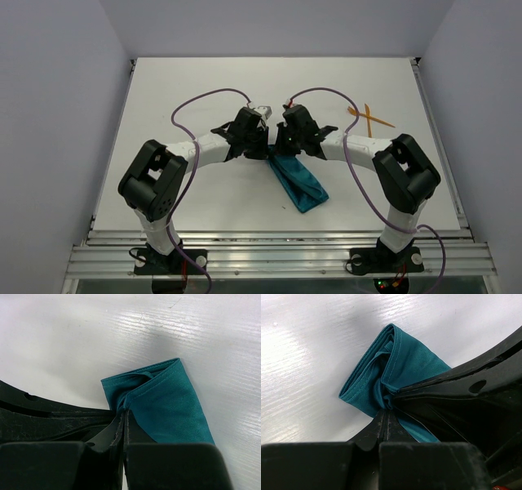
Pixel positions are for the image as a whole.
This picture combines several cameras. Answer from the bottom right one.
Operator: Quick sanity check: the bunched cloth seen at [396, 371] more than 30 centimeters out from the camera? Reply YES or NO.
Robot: NO.
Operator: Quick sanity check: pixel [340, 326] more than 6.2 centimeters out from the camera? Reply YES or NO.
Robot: YES.
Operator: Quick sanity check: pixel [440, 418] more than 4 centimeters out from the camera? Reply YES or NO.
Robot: YES.
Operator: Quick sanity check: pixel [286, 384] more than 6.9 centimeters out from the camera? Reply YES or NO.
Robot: YES.
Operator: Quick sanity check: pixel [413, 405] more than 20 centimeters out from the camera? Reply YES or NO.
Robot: NO.
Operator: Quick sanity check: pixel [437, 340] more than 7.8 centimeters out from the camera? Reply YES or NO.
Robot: YES.
